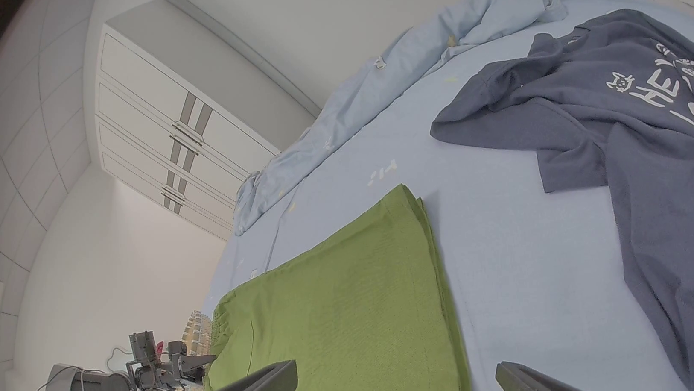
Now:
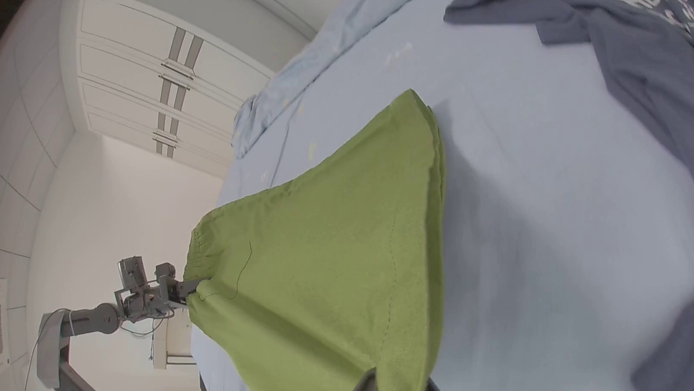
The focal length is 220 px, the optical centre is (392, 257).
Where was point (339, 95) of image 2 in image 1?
[324, 209]
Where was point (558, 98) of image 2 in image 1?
[558, 295]
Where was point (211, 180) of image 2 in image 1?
[215, 241]
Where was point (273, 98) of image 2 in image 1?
[270, 184]
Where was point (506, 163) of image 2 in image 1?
[482, 388]
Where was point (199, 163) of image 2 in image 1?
[204, 224]
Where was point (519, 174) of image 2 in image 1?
out of view
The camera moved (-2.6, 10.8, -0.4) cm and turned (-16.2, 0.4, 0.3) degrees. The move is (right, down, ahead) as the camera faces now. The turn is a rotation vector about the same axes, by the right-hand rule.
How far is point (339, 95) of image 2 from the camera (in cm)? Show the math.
In image 1: (324, 209)
Lens distortion: too large to triangulate
Estimated depth: about 33.5 cm
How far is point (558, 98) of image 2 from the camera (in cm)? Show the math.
In image 1: (558, 295)
Lens distortion: too large to triangulate
Estimated depth: about 11.6 cm
